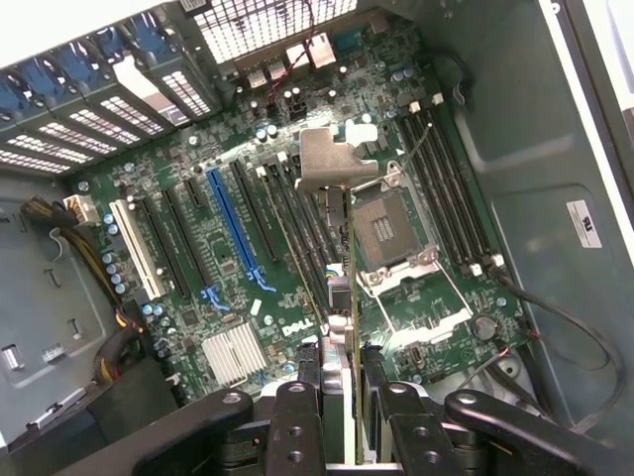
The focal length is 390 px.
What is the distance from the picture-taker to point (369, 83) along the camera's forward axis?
0.330 m

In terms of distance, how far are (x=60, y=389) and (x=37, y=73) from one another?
0.183 metres

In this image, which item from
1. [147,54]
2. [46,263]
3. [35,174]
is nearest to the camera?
[147,54]

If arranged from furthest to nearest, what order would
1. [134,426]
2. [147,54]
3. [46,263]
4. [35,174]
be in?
[35,174] → [46,263] → [134,426] → [147,54]

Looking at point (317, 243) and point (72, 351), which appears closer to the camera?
point (72, 351)

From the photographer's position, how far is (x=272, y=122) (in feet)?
1.077

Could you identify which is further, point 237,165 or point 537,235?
point 237,165

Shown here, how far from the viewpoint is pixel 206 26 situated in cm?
23.6

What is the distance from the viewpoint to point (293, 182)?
1.077 feet

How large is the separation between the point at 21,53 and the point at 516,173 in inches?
11.79

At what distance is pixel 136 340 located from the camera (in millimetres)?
289

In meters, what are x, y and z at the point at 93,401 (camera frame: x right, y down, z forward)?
(-0.131, 0.093, 0.228)

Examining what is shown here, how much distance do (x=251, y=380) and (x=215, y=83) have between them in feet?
0.805

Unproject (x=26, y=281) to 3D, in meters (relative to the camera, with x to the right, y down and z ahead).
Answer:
(-0.185, 0.024, 0.247)

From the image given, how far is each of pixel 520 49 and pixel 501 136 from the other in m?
0.071

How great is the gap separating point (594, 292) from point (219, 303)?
0.271 m

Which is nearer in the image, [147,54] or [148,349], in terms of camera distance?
[147,54]

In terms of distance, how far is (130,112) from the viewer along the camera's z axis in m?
0.260

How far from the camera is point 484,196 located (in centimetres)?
33.5

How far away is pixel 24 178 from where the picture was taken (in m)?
0.282

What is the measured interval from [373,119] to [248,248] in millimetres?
152

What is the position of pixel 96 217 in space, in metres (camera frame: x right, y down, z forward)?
(-0.182, -0.021, 0.322)

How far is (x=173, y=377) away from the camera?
0.333 m
